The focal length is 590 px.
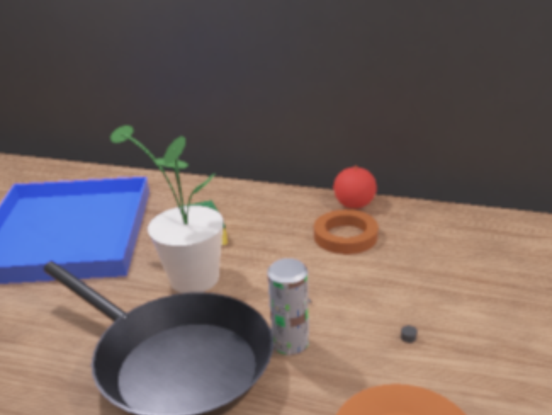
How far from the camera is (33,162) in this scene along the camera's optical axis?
4.668ft

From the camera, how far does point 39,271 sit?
990 mm

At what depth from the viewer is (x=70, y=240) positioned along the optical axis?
1104 mm

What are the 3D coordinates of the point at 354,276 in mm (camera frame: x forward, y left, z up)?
(972, -129, -115)

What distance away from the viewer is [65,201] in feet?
4.066

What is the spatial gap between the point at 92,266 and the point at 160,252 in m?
0.149

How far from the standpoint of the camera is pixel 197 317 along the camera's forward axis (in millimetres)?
877

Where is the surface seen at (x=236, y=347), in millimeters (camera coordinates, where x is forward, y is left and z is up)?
(828, 56, -200)

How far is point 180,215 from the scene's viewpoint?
0.931 metres

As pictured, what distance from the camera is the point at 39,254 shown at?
1069 mm

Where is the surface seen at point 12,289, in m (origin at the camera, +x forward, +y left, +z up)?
(0.982, 0.436, -0.139)

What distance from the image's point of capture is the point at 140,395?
757 millimetres

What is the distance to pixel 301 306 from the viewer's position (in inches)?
30.51
